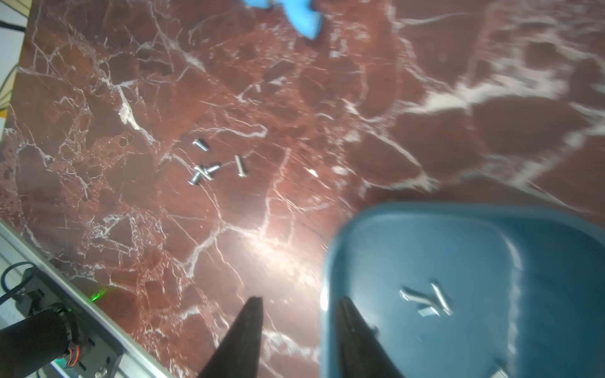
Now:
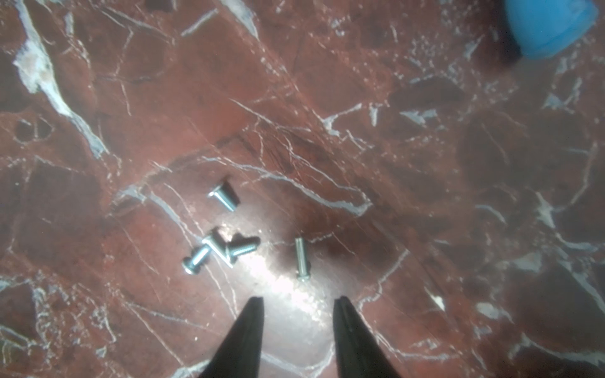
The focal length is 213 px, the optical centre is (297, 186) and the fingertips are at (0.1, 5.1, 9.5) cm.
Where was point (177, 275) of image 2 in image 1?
[189, 193]
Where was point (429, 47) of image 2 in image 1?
[273, 50]
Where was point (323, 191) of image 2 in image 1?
[244, 130]
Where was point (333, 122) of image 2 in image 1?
[241, 96]
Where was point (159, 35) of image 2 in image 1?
[169, 84]
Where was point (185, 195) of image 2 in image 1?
[187, 150]
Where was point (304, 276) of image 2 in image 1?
[243, 175]
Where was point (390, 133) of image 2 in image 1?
[267, 93]
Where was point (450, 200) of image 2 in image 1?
[302, 116]
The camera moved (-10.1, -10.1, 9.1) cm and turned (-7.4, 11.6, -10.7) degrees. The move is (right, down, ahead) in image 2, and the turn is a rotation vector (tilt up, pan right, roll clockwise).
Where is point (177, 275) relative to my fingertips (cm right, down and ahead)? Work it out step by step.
In image 1: (189, 193)
Lens distortion: small
Without the rotation = (189, 193) rotated by (7.4, -11.6, 10.7) degrees = (130, 137)
Disparity in y = 137 - 275 = -138 px
Pixels from centre = 137 - 186 = -49 px
Depth = (focal length * move down - pixels from centre * move ahead) / disparity = (213 * (-10.1) - (-49) * 9.1) / (-138) = (-2151.3 - (-445.9)) / (-138) = -1705.4 / (-138) = 12.4 cm
Right of the camera: about -7.1 cm
Down from the camera: about 4.8 cm
Offset = (right, down, depth) - fingertips = (-7.1, 4.8, 12.4) - (0.1, 5.1, 9.5) = (-7.2, -0.3, 2.9) cm
Between the fingers? no
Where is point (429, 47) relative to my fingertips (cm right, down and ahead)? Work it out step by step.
In image 1: (273, 50)
Lens distortion: small
Without the rotation = (273, 50) rotated by (7.4, -11.6, 10.7) degrees = (256, -5)
Disparity in x = 256 - 429 = -173 px
Pixels from centre = 256 - 297 = -41 px
Depth = (focal length * move right - pixels from centre * move ahead) / disparity = (213 * (-10.1) - (-41) * 9.1) / (-173) = (-2151.3 - (-373.1)) / (-173) = -1778.2 / (-173) = 10.3 cm
Right of the camera: about 6.4 cm
Down from the camera: about -6.3 cm
Offset = (right, down, depth) - fingertips = (6.4, -6.3, 10.3) - (0.1, 5.1, 9.5) = (6.3, -11.4, 0.8) cm
Between the fingers? no
